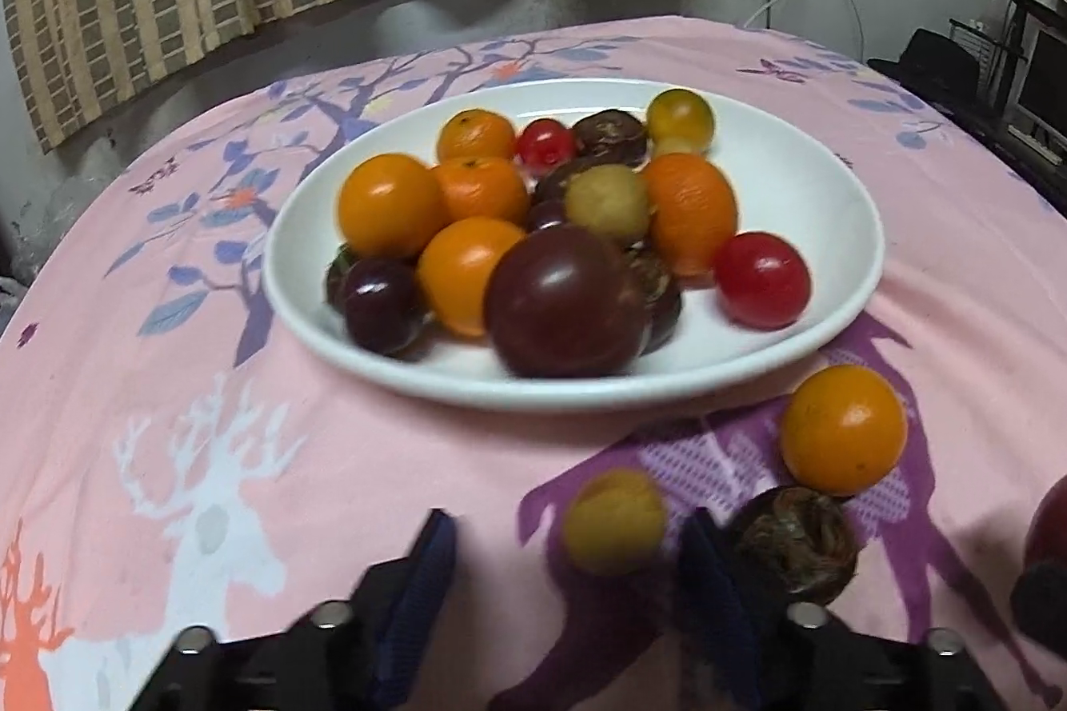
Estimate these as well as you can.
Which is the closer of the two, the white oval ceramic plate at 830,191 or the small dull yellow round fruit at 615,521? the small dull yellow round fruit
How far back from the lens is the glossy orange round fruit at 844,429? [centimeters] 10.6 centimeters
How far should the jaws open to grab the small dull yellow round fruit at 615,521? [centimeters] 2.6 centimeters
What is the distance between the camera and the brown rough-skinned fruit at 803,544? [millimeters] 103 millimeters
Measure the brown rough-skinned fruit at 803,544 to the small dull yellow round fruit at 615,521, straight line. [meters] 0.046 meters
